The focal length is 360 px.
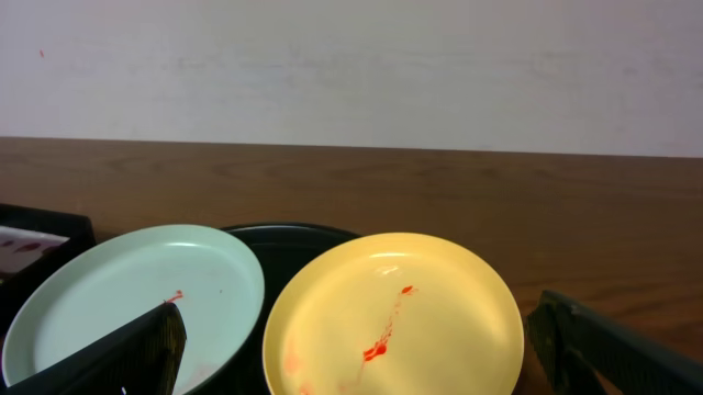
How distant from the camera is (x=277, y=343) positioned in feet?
0.849

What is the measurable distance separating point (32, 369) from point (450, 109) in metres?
0.554

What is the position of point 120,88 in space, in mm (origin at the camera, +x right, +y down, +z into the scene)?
(-403, -190, 625)

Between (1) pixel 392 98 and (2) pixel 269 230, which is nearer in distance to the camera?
(2) pixel 269 230

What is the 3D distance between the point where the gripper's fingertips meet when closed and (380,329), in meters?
0.183

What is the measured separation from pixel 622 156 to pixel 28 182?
90.9 centimetres

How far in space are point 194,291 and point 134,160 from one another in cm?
38.3

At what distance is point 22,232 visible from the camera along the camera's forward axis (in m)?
0.408

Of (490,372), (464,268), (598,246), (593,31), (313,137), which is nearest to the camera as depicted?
(490,372)

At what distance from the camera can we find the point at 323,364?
0.247 m

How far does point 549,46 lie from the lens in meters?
0.497

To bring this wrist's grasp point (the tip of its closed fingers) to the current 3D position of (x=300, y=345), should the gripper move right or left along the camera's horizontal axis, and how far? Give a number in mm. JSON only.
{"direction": "left", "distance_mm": 35}

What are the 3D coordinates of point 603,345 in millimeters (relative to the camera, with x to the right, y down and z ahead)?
(50, 29, 69)

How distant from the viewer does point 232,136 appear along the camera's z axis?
0.639 meters

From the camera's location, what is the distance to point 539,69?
514 millimetres

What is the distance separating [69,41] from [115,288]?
0.522 metres

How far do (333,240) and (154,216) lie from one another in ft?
0.784

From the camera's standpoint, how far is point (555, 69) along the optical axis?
0.511 m

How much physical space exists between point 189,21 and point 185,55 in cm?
5.4

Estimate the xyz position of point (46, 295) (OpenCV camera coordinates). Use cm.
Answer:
(-24.1, 8.0, 28.2)

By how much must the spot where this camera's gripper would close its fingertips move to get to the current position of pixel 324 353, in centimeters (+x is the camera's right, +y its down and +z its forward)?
(-1.7, 7.8, 16.0)

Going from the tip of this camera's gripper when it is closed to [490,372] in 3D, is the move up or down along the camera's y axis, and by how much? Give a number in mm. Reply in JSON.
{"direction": "down", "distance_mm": 75}

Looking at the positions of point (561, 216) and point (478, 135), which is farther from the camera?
point (478, 135)

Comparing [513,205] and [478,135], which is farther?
[478,135]

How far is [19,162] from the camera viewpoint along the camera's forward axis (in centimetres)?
59.6

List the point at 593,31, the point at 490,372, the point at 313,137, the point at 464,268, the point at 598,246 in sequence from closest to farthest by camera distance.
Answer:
1. the point at 490,372
2. the point at 464,268
3. the point at 598,246
4. the point at 593,31
5. the point at 313,137

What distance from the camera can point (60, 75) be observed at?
2.065 ft
